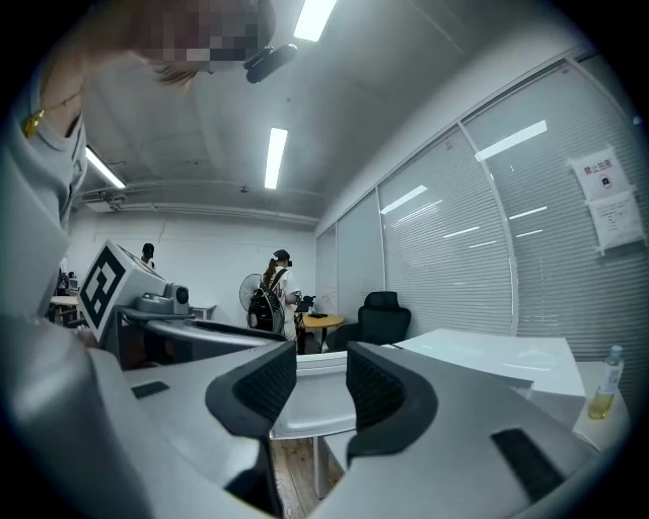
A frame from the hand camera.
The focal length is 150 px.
Along the viewing direction, how far away is the spot at pixel (424, 194)?

About 1.06 metres

Who is nearer to the camera, the spot at pixel (220, 172) or the spot at pixel (208, 339)?

The spot at pixel (208, 339)

Which is closer to the camera if you compare the spot at pixel (344, 290) and the spot at pixel (279, 148)?

The spot at pixel (279, 148)

Need the farther of the spot at pixel (350, 238) and the spot at pixel (450, 191) from the camera.

The spot at pixel (350, 238)

Can you measure the spot at pixel (450, 191) to the spot at pixel (350, 238)?

About 1.40 metres

What is the distance between the spot at pixel (220, 172) and the spot at pixel (424, 194), measured point to point?

About 3.57 metres

